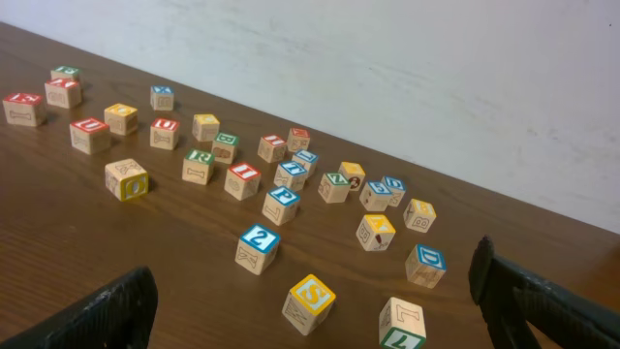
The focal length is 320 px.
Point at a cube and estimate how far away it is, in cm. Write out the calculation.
Position in the image: (126, 174)
Opposite edges: (105, 185), (147, 174)
Apparent size = √((147 − 105)² + (185 − 174)²) = 43 px
Actual size ≈ 4.2 cm
Depth = focal length × actual size ÷ apparent size = 320 × 4.2 ÷ 43 = 31.3 cm
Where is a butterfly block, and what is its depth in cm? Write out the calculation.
Position in the image: (424, 265)
Opposite edges: (419, 284), (432, 248)
Apparent size = √((432 − 419)² + (284 − 248)²) = 38 px
Actual size ≈ 4.1 cm
Depth = focal length × actual size ÷ apparent size = 320 × 4.1 ÷ 38 = 34.5 cm
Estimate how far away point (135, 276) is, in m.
0.085
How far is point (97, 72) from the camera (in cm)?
56.9
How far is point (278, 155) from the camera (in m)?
0.471
